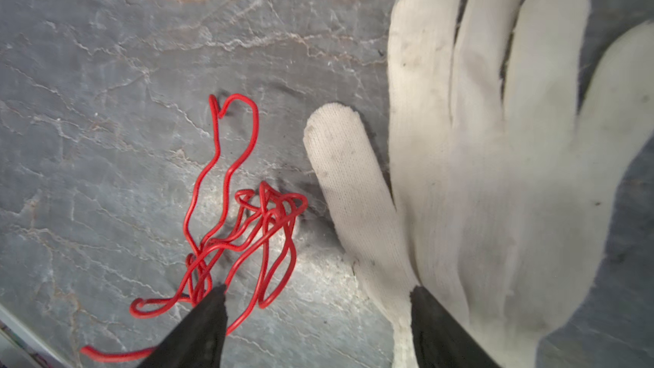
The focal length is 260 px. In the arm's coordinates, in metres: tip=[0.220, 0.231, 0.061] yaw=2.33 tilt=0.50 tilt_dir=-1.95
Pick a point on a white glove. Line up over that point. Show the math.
White glove: at (503, 172)
Going straight down, the gripper lands at: (334, 250)
Error right in the picture ≈ 0.078 m
Error up in the picture ≈ 0.043 m
Picture right, in the arm's axes = (cos(yaw), sin(yaw)) = (cos(2.33), sin(2.33)) = (-0.688, 0.725)
Picture up, in the arm's axes = (-sin(yaw), cos(yaw)) = (-0.725, -0.688)
Move = error right × picture right + error up × picture up = 0.078 × (-0.688, 0.725) + 0.043 × (-0.725, -0.688) = (-0.085, 0.027) m
Goal = tip + move = (0.220, 0.231) + (-0.085, 0.027) = (0.135, 0.258) m
Distance to move = √((-0.085)² + 0.027²) = 0.089 m
Lined up to begin with (within 0.02 m)? 0.089 ≥ 0.02, so no
